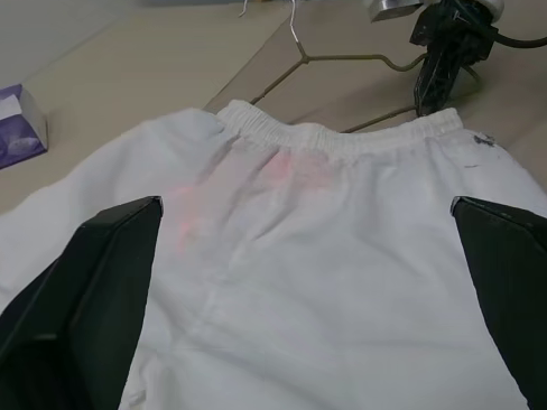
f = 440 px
Could you check which is nearer to the camera, the point at column 453, row 117 or the point at column 11, row 187?

the point at column 453, row 117

Depth to the point at column 367, row 366, please. (Unit: centimeters)

25.1 cm

What's the camera depth reading for the point at column 230, row 261 in centimeters?

32.1 cm

the point at column 478, row 232 or the point at column 540, row 206 nearer to camera

the point at column 478, row 232

Check whether the distance from the camera to the point at column 383, row 322 exceeds 10 cm. (yes/no)

yes

